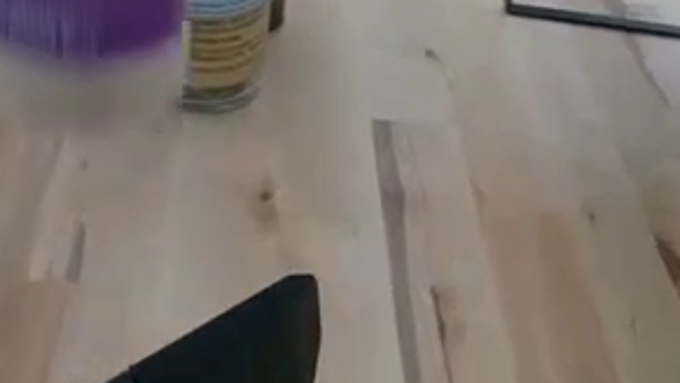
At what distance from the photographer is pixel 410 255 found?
322 millimetres

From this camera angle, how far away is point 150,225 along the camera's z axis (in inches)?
12.51

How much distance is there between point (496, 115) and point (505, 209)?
6.7 cm

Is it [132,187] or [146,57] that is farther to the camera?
[132,187]

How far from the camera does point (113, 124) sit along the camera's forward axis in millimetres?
178

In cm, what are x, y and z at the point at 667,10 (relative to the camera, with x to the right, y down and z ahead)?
(22.7, -12.6, 49.7)

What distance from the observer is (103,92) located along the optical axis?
0.171 m

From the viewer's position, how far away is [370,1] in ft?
1.482

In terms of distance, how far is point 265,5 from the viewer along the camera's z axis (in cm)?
34.0

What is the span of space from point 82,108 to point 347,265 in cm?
16.1

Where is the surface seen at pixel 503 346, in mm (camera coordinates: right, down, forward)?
(65, 62, 296)

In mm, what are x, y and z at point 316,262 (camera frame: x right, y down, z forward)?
(-8, 29, 315)

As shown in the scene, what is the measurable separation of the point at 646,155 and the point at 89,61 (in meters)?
0.310

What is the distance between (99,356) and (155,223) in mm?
61

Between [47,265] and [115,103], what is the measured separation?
146 millimetres

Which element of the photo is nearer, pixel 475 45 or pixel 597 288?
pixel 597 288

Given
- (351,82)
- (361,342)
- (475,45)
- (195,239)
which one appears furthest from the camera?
(475,45)

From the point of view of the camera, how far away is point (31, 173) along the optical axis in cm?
32.9

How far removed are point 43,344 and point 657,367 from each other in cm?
23.2

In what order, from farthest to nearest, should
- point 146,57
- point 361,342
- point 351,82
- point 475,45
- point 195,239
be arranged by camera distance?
1. point 475,45
2. point 351,82
3. point 195,239
4. point 361,342
5. point 146,57

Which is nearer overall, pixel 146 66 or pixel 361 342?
pixel 146 66

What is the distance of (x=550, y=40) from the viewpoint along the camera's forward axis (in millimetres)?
451

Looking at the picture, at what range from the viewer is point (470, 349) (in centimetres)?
29.4
